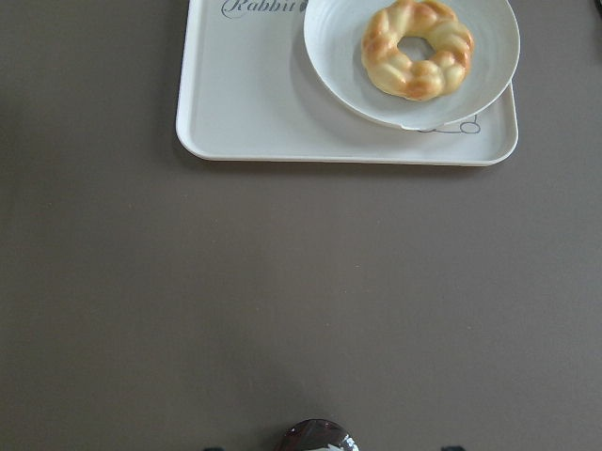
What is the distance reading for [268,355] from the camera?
34.7 centimetres

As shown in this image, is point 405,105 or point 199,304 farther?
point 405,105

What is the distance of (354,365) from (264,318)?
8.1 centimetres

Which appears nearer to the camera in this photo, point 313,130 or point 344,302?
point 344,302

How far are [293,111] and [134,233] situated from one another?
0.590 feet

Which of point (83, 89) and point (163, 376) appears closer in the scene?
point (163, 376)

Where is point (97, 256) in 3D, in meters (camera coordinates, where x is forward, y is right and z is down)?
(0.368, -0.172, 0.024)

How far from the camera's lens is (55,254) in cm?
36.8

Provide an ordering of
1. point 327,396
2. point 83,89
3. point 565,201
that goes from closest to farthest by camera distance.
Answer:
point 327,396 < point 565,201 < point 83,89

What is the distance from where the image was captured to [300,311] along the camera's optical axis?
357 mm

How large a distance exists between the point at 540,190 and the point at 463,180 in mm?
69

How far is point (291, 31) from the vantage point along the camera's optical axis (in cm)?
43.0

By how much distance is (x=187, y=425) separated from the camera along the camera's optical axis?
333mm

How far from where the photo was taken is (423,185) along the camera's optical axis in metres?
0.39

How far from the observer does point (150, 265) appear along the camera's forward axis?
14.43 inches

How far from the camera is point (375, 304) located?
0.36 metres

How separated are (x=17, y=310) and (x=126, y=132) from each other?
0.577ft

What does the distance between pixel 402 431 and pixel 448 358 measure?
67 millimetres

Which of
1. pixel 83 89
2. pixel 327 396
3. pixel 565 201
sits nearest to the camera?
pixel 327 396

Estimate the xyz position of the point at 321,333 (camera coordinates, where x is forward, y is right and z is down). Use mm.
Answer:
(353, 16, 85)

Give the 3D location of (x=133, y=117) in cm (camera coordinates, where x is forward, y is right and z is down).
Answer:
(40.4, -15.5, -10.2)

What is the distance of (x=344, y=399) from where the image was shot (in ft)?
1.11

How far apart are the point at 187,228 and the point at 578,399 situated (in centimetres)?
34.4
